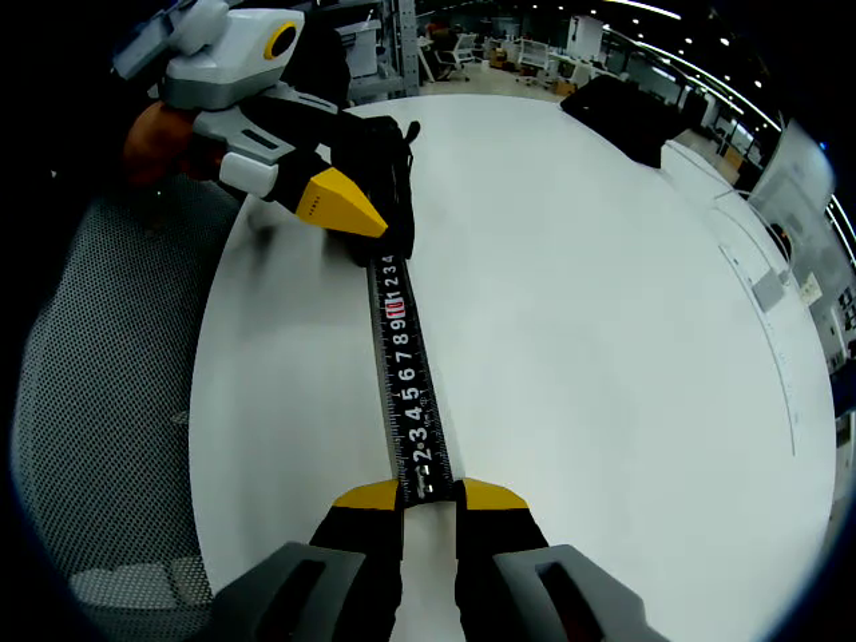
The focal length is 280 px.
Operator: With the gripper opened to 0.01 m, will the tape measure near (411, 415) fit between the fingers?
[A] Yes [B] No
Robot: B
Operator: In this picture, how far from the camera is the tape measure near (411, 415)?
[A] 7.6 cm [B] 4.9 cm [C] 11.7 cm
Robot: C
